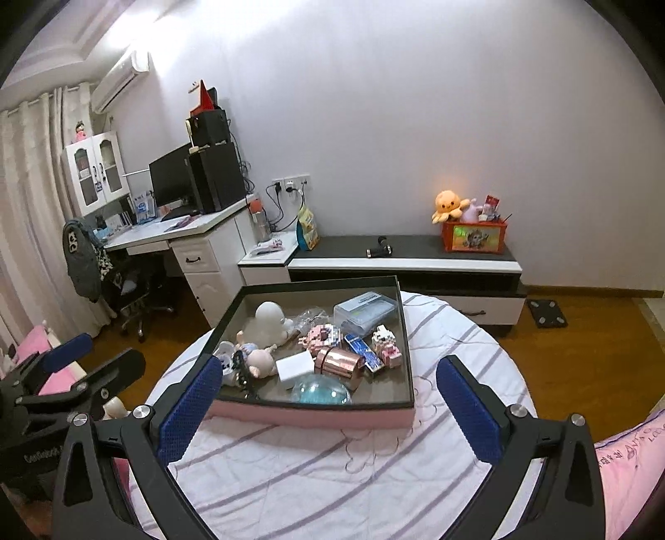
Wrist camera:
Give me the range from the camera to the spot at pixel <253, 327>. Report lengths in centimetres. ~44.0 centimetres
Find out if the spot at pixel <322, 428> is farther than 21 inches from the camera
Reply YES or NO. NO
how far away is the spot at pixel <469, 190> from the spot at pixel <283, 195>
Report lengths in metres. ~1.082 metres
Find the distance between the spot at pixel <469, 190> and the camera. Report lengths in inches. ~45.9 inches
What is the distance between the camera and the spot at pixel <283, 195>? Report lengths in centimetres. ~147.4 centimetres
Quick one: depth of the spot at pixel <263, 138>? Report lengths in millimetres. ~1309 millimetres
